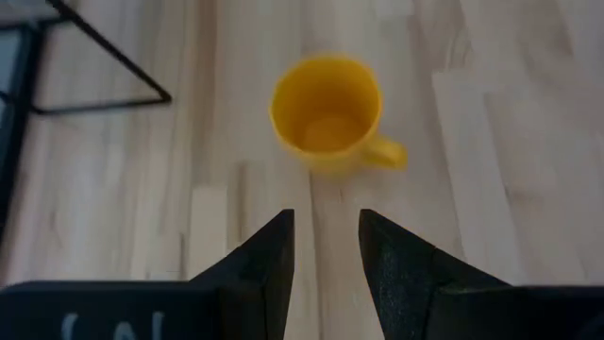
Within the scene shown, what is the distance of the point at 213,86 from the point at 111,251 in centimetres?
22.5

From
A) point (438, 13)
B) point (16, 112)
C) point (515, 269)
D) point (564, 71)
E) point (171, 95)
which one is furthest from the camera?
point (16, 112)

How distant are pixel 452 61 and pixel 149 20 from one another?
1.313 feet

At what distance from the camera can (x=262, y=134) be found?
13.67 inches

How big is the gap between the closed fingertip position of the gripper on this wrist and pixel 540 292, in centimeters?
7.6

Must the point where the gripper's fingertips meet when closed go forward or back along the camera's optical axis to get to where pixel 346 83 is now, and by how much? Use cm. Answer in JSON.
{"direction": "forward", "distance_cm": 15.3}

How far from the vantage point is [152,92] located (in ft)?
1.28

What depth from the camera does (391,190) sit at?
0.31 meters

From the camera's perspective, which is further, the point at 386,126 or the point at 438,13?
the point at 438,13

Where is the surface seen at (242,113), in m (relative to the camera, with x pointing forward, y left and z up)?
(0.359, 0.073, 0.070)

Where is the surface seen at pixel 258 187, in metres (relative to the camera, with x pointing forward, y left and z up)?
(0.332, 0.050, -0.016)

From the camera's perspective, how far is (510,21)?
33.0 cm

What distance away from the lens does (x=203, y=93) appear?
14.81 inches

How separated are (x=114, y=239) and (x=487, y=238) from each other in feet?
1.29

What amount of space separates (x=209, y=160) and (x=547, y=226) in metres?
0.34

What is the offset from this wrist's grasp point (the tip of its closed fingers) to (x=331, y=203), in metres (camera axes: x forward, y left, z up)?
(0.204, -0.018, -0.012)

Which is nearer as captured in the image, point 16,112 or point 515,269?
point 515,269

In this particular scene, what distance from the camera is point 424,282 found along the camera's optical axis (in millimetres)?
62

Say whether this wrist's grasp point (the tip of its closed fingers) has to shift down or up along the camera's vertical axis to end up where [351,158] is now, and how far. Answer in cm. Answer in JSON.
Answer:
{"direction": "up", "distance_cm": 3.1}

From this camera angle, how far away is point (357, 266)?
11.56 inches

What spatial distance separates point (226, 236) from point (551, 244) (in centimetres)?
30.8

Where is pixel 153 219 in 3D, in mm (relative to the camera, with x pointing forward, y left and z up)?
(345, 171, -53)

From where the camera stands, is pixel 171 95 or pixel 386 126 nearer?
pixel 386 126

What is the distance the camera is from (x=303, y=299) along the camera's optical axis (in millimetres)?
295

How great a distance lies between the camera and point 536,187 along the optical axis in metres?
0.28

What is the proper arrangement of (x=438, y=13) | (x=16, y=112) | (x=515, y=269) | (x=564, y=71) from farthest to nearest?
1. (x=16, y=112)
2. (x=438, y=13)
3. (x=564, y=71)
4. (x=515, y=269)

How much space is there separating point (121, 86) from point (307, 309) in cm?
36.5
